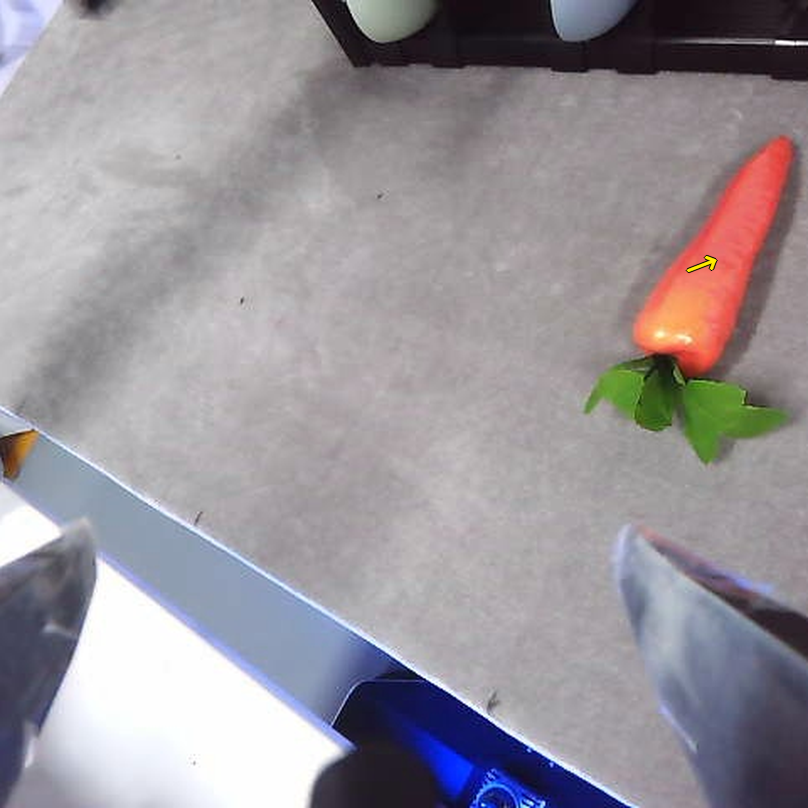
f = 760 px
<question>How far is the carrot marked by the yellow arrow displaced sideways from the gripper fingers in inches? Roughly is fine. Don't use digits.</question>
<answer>right seven inches</answer>
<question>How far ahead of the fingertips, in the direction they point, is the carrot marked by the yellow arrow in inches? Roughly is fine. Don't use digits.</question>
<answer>ten inches</answer>
